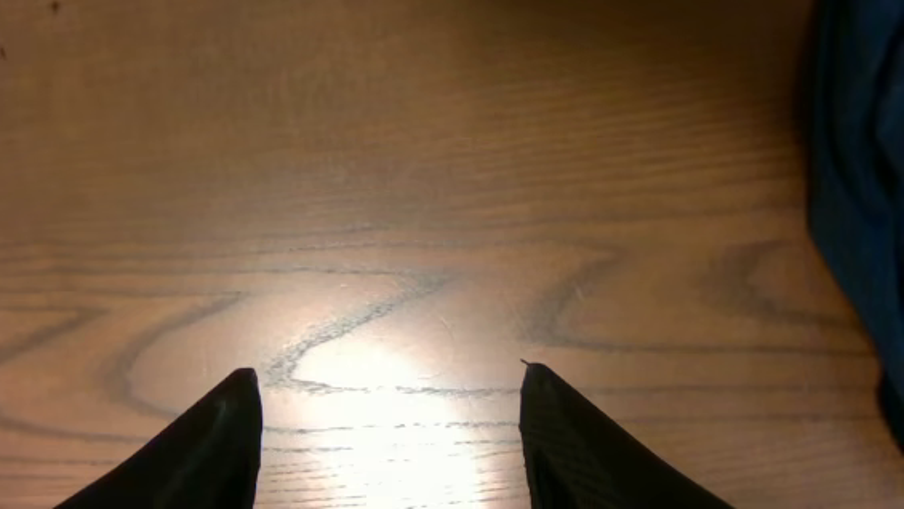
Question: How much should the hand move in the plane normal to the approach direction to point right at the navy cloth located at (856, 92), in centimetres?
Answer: 20.3 centimetres to the right; 2.8 centimetres up

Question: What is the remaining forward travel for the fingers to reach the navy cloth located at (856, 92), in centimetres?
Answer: About 15.6 centimetres

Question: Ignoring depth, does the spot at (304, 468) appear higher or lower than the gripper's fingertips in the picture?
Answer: Lower

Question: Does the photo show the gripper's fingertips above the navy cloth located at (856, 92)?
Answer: No

